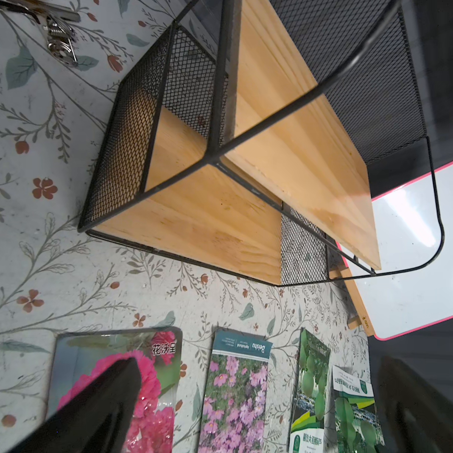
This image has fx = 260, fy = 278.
Q: What distance along the pointing axis separates the jaws from the metal clip?
A: 20.7 centimeters
Q: With respect to the gripper, is the metal clip located on the left or on the right?
A: Left
